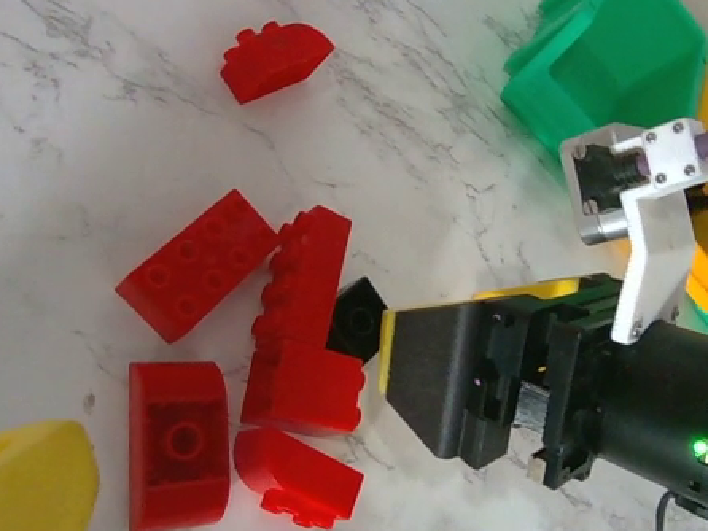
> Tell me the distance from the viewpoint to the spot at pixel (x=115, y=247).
26.2 cm
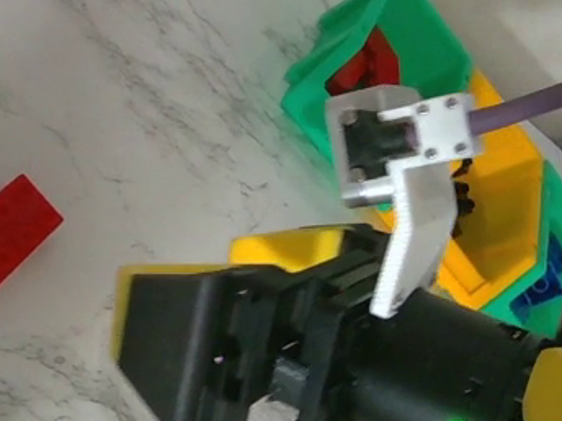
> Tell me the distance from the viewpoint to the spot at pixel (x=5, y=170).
31.3 cm
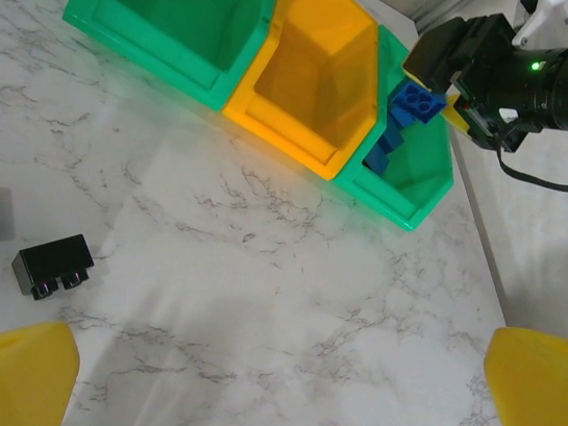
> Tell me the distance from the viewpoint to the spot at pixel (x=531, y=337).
8.7 cm
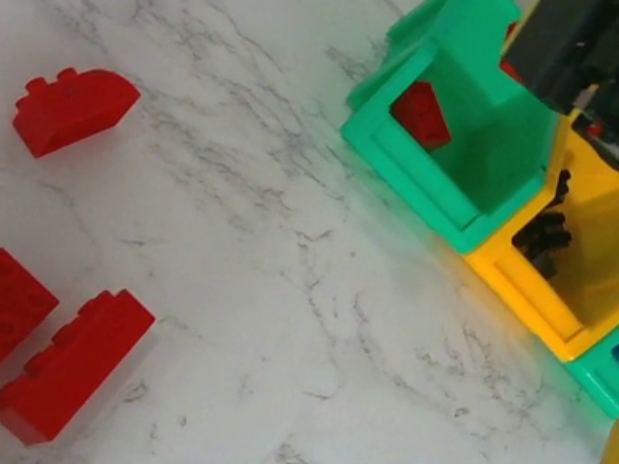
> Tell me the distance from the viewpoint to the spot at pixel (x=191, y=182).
32.8 cm
